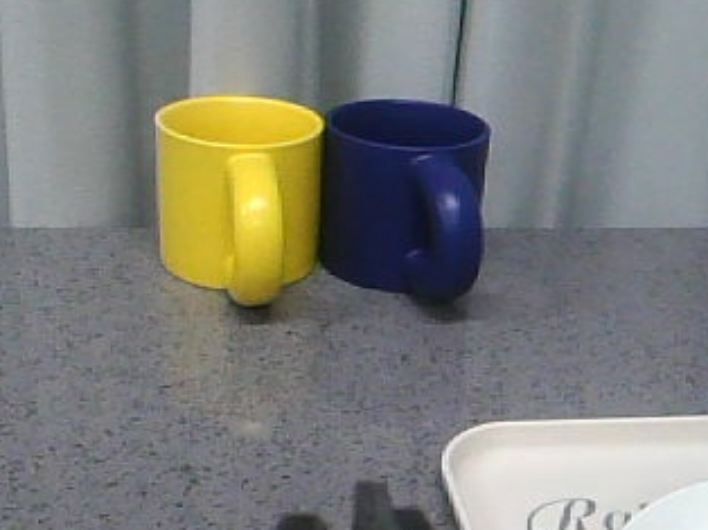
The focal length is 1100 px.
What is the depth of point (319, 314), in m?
0.563
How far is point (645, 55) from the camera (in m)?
0.644
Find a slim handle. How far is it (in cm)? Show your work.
Location: (258, 265)
Edges: (255, 154), (255, 305)
Apparent size = 305 - 154 = 151 px
Physical size ≈ 7.4 cm
Depth = focal length * physical size / apparent size = 1100 * 7.4 / 151 = 53.9 cm
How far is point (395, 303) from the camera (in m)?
0.578
